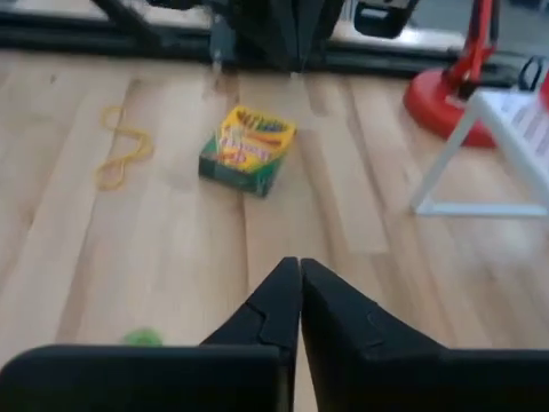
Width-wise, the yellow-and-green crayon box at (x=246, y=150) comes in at 77 millimeters.
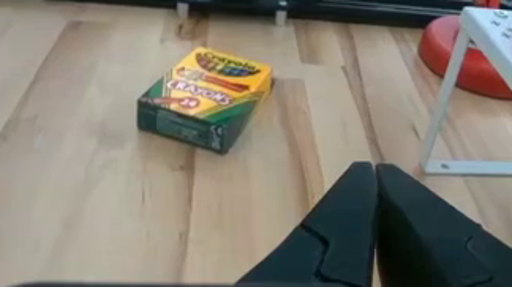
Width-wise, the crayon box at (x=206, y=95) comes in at 79 millimeters.
